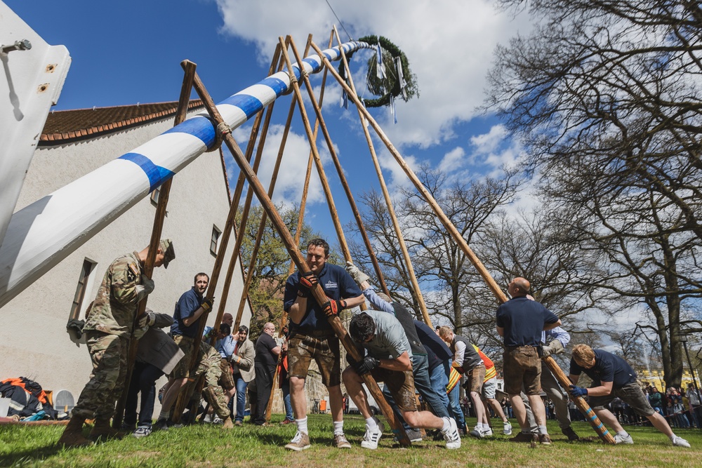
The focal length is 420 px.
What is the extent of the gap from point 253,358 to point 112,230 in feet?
15.5

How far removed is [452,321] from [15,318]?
1549 cm

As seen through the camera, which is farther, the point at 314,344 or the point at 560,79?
the point at 560,79

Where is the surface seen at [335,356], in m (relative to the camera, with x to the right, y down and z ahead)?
(-0.15, 1.19, 4.07)

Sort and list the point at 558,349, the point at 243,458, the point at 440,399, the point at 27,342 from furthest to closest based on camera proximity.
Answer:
1. the point at 27,342
2. the point at 558,349
3. the point at 440,399
4. the point at 243,458

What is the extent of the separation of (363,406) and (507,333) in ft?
6.67

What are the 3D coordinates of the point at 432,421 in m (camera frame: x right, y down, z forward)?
(0.76, 1.75, 3.90)

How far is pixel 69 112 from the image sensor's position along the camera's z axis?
11711mm

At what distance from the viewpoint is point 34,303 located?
25.0ft

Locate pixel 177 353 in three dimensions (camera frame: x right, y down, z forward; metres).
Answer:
(-1.97, 1.35, 4.75)

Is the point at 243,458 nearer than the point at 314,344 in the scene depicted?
Yes

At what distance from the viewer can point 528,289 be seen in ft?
16.7

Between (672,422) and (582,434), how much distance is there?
1295 centimetres

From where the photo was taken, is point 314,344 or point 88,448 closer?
point 88,448

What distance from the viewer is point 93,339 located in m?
3.55

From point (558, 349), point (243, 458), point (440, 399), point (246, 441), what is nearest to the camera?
point (243, 458)

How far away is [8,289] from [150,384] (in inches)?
153

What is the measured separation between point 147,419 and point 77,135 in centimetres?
675

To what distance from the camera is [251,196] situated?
700cm

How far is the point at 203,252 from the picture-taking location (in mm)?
14469

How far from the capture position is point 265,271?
24.4 meters

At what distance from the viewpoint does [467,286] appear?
18297 mm

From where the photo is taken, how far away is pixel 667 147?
25.5 feet
